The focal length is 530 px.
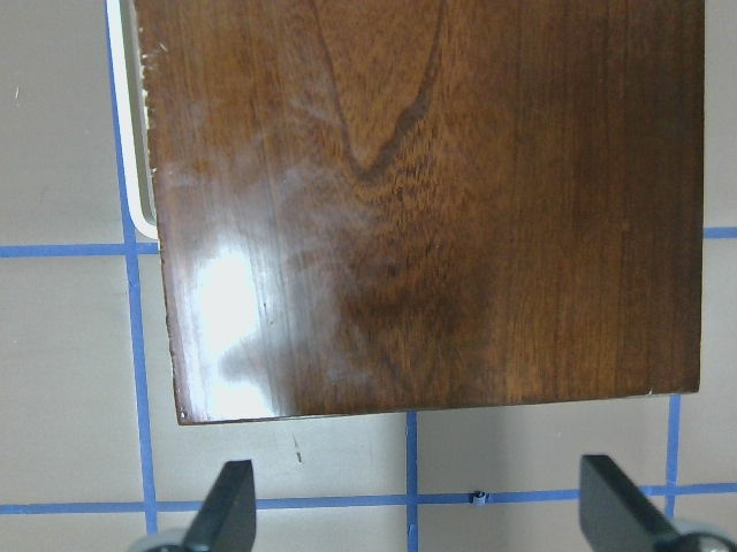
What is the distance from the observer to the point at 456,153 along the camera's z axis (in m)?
0.246

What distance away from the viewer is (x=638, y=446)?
49.1cm

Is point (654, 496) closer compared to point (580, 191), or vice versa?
point (580, 191)

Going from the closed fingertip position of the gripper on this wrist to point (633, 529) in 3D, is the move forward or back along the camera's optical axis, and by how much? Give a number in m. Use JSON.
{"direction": "back", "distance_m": 0.045}

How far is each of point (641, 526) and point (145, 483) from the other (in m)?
0.479

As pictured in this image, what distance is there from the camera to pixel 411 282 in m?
0.253

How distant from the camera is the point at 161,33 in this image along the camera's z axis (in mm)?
237

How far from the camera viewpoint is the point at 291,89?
241 millimetres

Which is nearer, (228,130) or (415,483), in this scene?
(228,130)

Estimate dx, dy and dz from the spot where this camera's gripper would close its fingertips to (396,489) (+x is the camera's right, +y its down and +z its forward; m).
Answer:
(0.011, 0.137, 0.332)

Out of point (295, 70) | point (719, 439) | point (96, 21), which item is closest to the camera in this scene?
point (295, 70)

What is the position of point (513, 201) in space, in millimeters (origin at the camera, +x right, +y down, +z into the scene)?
(66, -36, 249)

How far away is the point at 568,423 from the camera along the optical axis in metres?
0.486

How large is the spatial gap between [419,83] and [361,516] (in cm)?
40.1

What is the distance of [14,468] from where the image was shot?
19.07 inches

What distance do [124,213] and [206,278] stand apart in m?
0.252

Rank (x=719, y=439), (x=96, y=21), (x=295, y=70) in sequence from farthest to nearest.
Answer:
(x=719, y=439), (x=96, y=21), (x=295, y=70)

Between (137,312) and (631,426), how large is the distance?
17.94 inches

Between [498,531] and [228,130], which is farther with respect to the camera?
[498,531]

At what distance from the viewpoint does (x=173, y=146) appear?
0.243m

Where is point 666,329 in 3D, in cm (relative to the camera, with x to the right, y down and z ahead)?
(14.2, 2.5, 25.8)

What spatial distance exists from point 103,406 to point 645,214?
0.457 m

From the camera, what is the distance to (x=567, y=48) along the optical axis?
0.241m

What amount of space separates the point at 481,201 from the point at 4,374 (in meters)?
0.457

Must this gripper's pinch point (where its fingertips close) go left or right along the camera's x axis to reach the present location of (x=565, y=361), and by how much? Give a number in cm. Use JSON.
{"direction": "right", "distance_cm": 8.2}

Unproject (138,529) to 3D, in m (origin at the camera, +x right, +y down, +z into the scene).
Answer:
(-0.215, 0.233, 0.493)

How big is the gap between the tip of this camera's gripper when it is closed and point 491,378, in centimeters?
10.9
